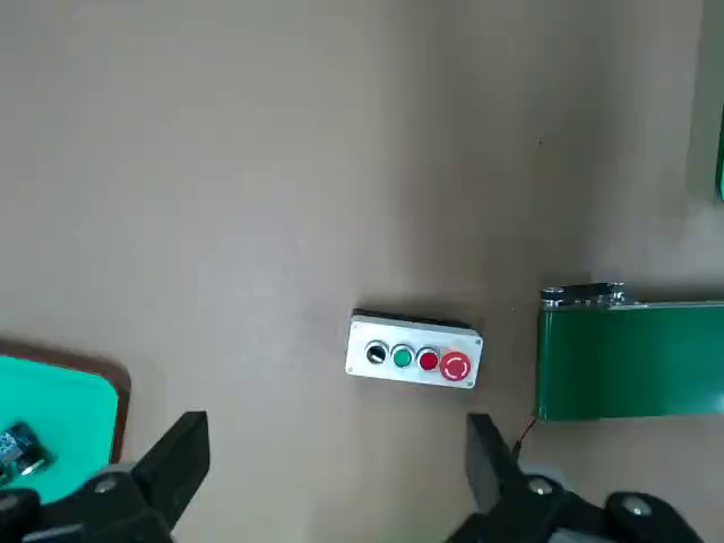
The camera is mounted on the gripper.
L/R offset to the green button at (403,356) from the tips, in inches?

Best guess: 2.0 in right.

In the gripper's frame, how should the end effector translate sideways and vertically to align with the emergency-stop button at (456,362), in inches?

Go 4.6 in right and 4.1 in down.

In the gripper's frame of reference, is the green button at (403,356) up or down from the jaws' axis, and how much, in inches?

Shift 3.9 in down.

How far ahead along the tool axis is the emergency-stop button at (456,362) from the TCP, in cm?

38.2 cm from the fingertips.

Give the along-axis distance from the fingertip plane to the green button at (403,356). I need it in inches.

The green button at (403,356) is 15.3 in ahead.

